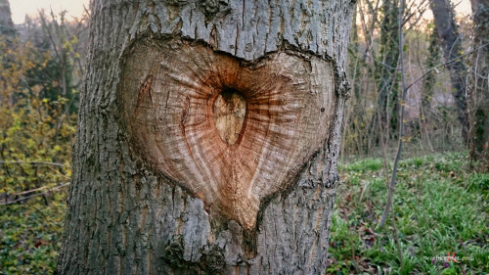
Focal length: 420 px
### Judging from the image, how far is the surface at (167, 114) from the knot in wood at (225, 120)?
~102 mm

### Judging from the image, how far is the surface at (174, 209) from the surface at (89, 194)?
~147 mm

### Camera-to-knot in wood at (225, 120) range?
~646 mm

